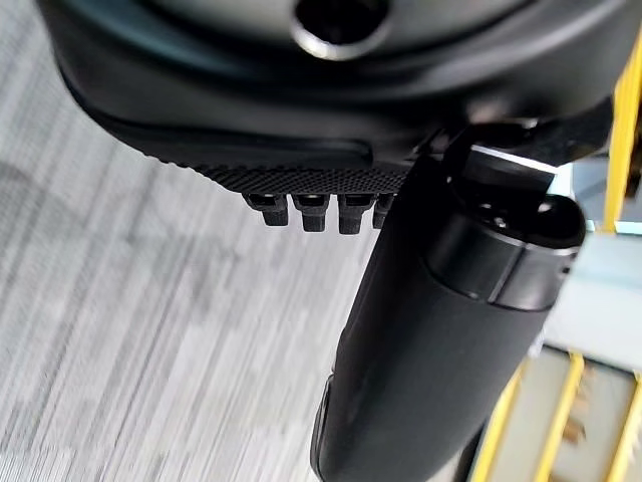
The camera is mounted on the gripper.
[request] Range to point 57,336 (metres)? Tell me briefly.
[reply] Point 57,336 appears at a camera distance of 0.511 m.
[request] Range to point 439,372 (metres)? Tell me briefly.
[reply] Point 439,372 appears at a camera distance of 0.071 m.
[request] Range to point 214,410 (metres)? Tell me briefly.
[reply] Point 214,410 appears at a camera distance of 0.770 m.
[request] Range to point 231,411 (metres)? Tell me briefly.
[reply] Point 231,411 appears at a camera distance of 0.808 m.
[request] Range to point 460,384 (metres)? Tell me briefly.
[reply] Point 460,384 appears at a camera distance of 0.072 m.
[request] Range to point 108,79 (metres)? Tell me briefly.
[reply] Point 108,79 appears at a camera distance of 0.048 m.
